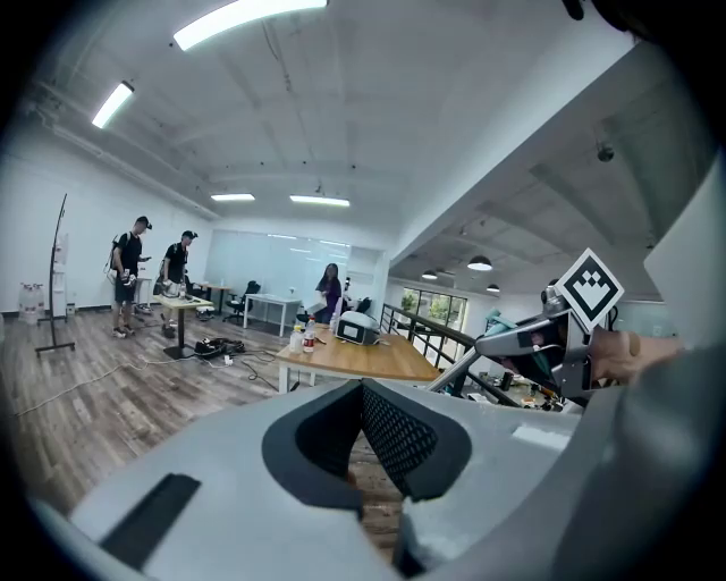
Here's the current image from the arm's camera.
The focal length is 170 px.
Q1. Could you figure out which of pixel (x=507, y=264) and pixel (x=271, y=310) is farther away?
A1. Pixel (x=507, y=264)

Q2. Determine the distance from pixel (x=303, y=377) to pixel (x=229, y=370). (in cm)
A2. Around 93 cm

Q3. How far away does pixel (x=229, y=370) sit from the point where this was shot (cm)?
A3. Around 168 cm

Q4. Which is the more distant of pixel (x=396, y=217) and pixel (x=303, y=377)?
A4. Pixel (x=396, y=217)

